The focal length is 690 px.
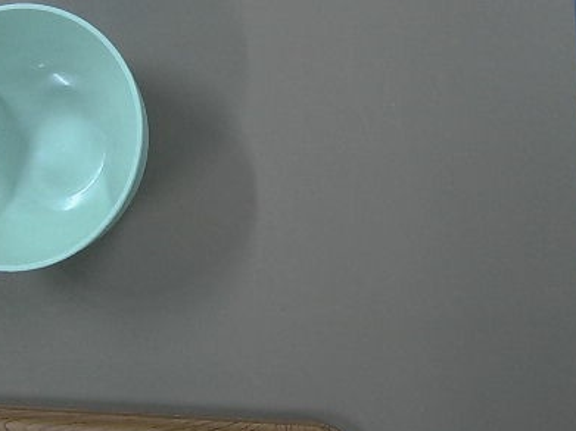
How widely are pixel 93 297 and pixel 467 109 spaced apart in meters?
0.229

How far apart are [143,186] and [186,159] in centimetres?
2.8

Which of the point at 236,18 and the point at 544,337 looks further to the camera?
the point at 236,18

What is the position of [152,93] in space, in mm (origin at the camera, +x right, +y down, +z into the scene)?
(-77, -69, 385)

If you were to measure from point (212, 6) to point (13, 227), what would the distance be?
16.5 centimetres

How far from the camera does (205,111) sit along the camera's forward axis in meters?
0.381

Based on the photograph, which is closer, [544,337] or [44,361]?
[544,337]

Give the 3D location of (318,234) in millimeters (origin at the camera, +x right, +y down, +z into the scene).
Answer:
(17, 10, 371)

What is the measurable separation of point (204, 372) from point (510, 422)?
16.1 centimetres

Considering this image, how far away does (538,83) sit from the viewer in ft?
1.181

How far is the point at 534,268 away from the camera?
1.169 feet

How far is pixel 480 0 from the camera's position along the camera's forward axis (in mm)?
366

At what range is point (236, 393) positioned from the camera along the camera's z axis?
1.221 feet

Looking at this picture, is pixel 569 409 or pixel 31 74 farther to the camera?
pixel 31 74

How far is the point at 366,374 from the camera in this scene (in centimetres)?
36.4

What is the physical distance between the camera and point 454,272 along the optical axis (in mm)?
361

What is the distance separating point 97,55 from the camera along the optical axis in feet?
1.135

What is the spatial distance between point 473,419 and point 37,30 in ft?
0.986

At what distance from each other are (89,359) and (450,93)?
246 millimetres

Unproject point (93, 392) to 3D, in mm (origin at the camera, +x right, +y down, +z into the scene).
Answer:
(-108, 98, 381)

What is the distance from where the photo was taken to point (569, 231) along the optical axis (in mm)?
355
